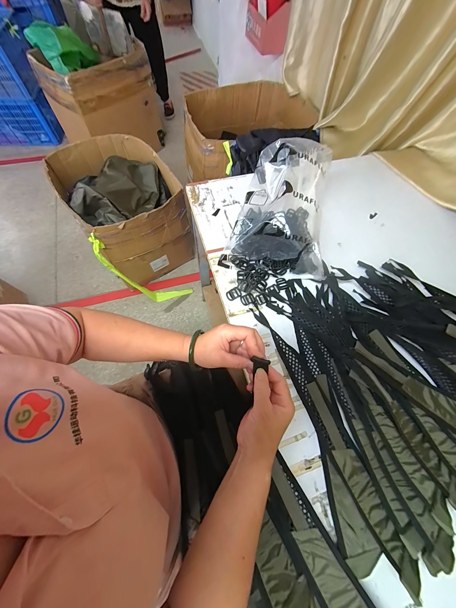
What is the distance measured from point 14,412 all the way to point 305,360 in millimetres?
460

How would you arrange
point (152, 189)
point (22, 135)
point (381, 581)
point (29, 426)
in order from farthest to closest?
1. point (22, 135)
2. point (152, 189)
3. point (381, 581)
4. point (29, 426)

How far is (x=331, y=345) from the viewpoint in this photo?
0.475 meters

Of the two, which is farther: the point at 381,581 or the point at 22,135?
the point at 22,135

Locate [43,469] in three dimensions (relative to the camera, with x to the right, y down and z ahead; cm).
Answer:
(-15.6, 14.0, 18.7)

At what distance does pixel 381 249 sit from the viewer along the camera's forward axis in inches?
24.77

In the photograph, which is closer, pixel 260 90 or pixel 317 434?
pixel 317 434

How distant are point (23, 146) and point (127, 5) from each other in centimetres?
119.2

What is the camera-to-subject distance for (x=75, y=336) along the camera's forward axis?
0.319 metres

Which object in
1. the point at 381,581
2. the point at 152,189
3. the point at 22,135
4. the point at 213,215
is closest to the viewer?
the point at 381,581

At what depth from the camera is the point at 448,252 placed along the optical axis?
626mm

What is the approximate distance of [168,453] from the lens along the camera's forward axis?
0.382 meters

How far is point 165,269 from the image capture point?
1.314 metres

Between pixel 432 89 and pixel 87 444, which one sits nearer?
pixel 87 444

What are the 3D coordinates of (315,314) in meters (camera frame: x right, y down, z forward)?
(0.201, 0.024, 0.508)

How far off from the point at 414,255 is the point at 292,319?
1.402 feet

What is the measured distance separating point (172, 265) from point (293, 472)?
46.22 inches

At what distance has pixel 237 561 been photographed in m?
0.254

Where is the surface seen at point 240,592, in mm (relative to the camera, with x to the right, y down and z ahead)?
(14, 323, 248)

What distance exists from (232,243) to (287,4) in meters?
1.581

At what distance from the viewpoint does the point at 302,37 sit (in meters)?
1.103

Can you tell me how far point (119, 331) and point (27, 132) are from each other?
2.257m

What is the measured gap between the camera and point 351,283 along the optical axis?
1.876 ft
